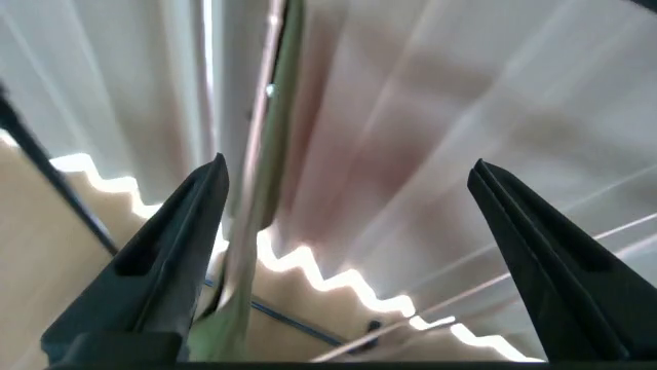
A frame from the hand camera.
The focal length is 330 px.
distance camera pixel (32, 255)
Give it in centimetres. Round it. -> approximately 89 cm
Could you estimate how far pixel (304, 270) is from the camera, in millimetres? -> approximately 1063 mm
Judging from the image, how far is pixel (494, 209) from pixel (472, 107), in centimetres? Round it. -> approximately 28 cm
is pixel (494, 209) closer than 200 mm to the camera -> yep
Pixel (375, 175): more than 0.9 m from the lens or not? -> nope
